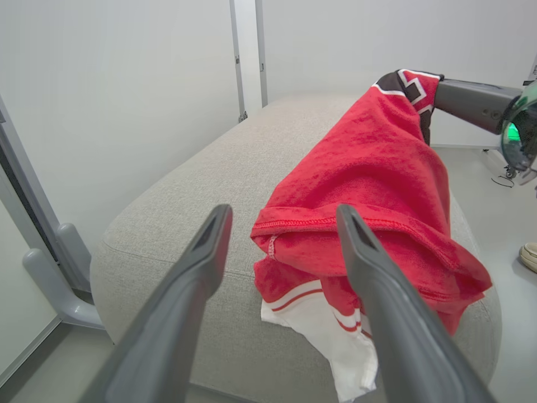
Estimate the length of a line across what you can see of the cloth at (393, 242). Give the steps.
Physical size ≈ 15.0 cm
Edges: (309, 153), (461, 314)
Apparent size = √((461 − 309)² + (314 − 153)²) = 221 px
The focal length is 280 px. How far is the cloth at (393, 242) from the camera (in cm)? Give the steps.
Distance = focal length × physical size ÷ apparent size = 280 × 15.0 ÷ 221 = 19.0 cm
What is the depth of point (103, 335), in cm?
60.7
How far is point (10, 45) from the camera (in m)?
0.443
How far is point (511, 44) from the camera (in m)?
1.105
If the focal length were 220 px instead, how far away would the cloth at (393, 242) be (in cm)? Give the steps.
Distance = focal length × physical size ÷ apparent size = 220 × 15.0 ÷ 221 = 14.9 cm
